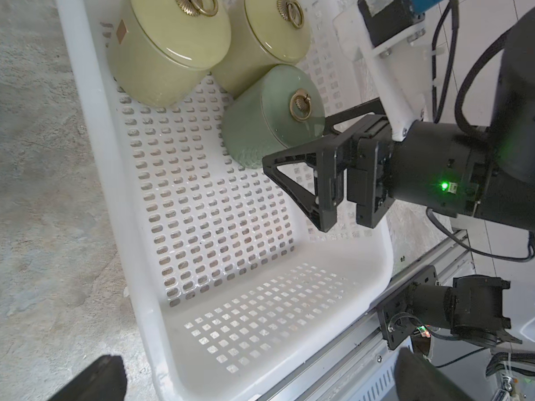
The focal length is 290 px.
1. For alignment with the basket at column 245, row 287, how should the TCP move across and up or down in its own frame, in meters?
0.019 meters left, 0.125 meters down
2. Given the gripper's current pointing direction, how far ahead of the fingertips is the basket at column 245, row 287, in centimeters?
~16.2 centimeters
